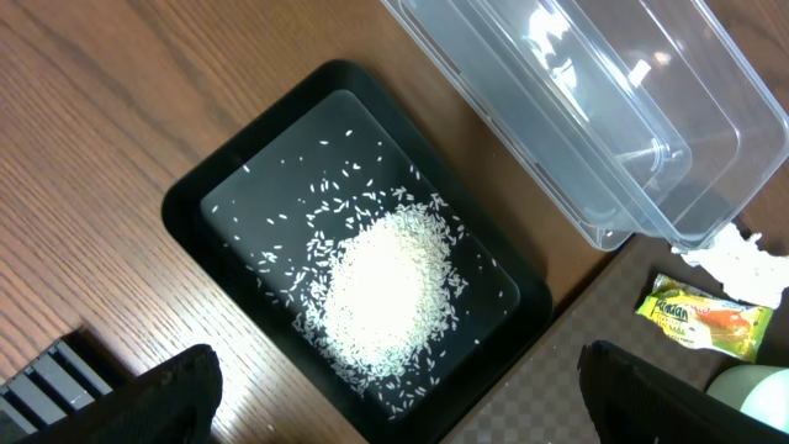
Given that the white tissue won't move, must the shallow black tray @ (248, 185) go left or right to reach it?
right
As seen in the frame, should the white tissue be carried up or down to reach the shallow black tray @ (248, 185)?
up
